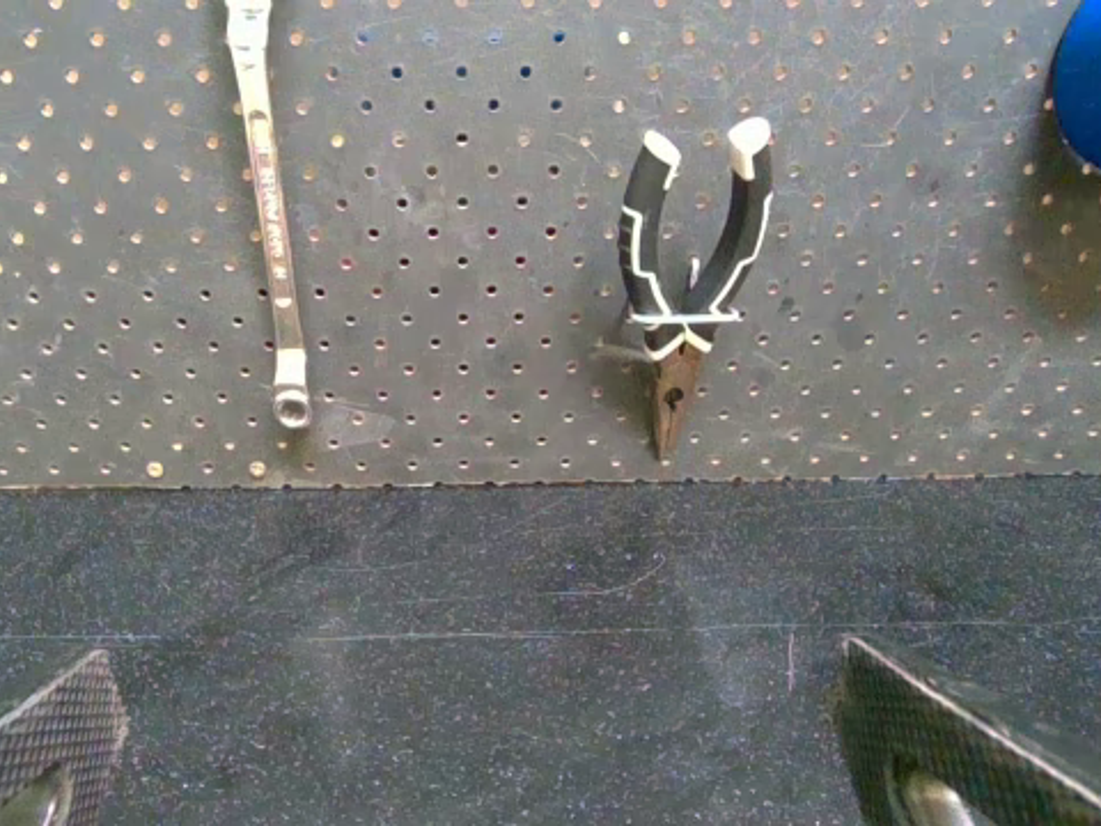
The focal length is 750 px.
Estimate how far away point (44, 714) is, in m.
0.087
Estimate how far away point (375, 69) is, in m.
0.295
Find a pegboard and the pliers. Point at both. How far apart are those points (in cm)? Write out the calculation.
Pegboard: at (8, 313), depth ≈ 33.7 cm
Pliers: at (682, 299), depth ≈ 34.0 cm
Difference in the image plane ≈ 30.8 cm
Depth difference = 34.0 - 33.7 = 0.3 cm
Total distance = √(difference in the image plane² + depth difference²) = √(30.8² + 0.3²) = 30.8 cm
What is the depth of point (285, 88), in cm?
29.7
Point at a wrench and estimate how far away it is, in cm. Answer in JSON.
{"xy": [287, 391], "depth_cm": 35.3}
